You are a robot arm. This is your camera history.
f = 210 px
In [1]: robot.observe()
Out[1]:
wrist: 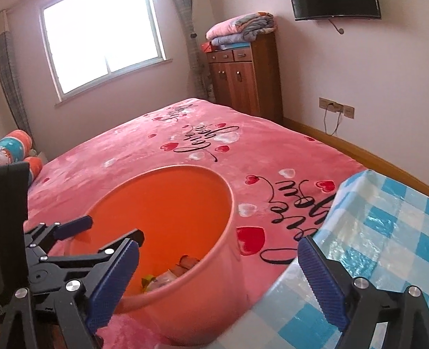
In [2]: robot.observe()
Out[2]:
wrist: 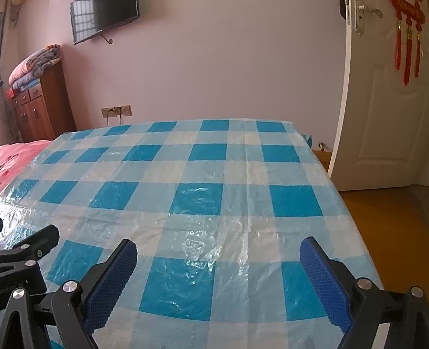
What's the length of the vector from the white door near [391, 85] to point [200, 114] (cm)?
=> My estimate is 124.6 cm.
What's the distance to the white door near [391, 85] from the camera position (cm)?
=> That's 70.3 cm.
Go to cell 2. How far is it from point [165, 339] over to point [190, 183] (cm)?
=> Straight line: 18.3 cm.
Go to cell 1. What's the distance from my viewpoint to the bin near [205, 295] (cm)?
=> 17.3 cm, roughly.
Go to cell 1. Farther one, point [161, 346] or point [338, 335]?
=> Point [161, 346] is the farther one.
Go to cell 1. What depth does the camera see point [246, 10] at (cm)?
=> 170.7 cm.
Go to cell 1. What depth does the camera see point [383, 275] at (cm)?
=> Roughly 19.9 cm.
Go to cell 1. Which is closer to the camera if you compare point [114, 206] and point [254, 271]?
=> The nearer one is point [114, 206].
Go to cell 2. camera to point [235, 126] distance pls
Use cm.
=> 41.8 cm.
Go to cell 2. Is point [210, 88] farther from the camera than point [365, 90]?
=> Yep
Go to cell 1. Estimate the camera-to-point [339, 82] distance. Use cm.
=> Its depth is about 127.9 cm.
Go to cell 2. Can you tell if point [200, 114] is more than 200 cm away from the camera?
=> Nope
